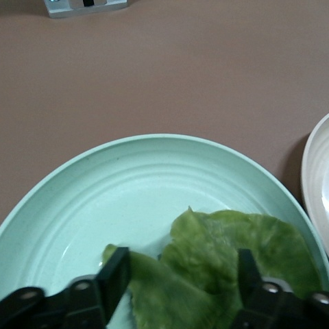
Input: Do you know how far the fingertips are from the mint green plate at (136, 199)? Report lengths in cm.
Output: ~5.6 centimetres.
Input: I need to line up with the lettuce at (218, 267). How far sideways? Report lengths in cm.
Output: Right by 2.1 centimetres.
